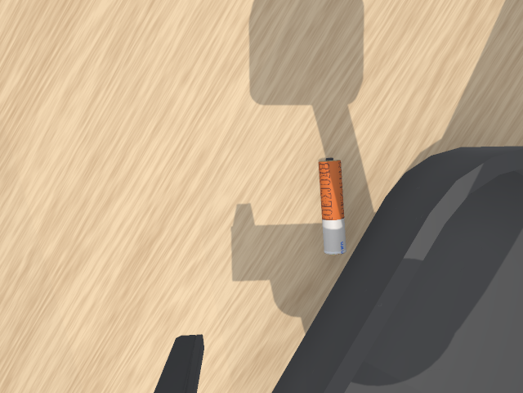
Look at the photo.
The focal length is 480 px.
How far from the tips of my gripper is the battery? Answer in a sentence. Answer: I estimate 0.112 metres.
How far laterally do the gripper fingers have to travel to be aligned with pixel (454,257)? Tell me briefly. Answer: About 0.061 metres right, I think.
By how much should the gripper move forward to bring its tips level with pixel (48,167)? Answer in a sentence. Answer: That'd be 0.122 metres.
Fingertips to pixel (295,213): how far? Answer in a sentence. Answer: It's 0.122 metres.
